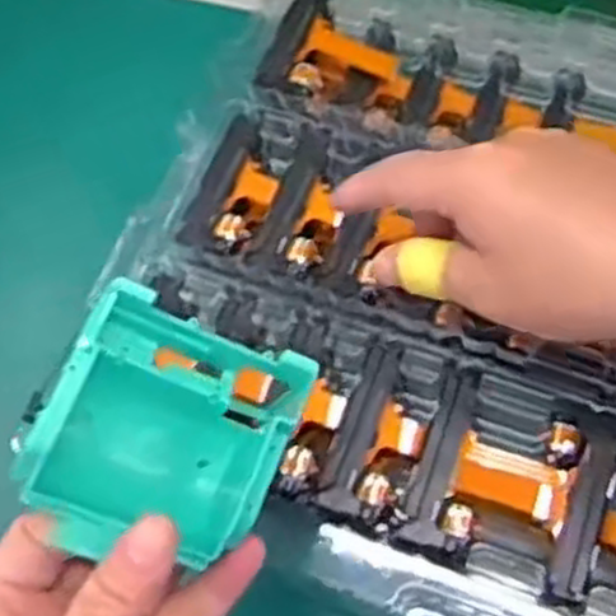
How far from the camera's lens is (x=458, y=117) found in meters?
0.478

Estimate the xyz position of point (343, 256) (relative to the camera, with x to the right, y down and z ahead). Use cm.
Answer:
(1.6, -2.3, 43.4)

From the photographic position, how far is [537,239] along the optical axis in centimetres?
31.9

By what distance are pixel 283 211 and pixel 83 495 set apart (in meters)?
0.167

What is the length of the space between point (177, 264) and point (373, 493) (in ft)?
0.427

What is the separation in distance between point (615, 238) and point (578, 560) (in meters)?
0.132

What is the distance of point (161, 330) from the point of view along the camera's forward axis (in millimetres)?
334

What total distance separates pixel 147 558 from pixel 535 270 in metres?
0.148

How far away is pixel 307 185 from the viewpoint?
450 millimetres

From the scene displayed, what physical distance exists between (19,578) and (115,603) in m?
0.051

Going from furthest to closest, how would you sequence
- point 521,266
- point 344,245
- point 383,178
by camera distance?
point 344,245, point 383,178, point 521,266

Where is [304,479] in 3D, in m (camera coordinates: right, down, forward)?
(0.000, 0.065, 0.399)

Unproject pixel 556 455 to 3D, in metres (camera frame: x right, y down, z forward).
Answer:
(0.097, 0.057, 0.392)

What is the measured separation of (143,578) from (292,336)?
135 mm

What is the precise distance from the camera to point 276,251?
1.446ft

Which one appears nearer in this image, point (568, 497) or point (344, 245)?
point (568, 497)

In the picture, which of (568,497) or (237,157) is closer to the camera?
(568,497)

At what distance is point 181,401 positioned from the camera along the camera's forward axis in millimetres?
343

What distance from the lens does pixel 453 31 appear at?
483 millimetres

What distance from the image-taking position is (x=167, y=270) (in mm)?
442

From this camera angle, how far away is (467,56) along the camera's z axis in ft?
1.578

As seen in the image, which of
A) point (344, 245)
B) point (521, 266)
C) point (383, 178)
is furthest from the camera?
point (344, 245)

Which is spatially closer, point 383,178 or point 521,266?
point 521,266
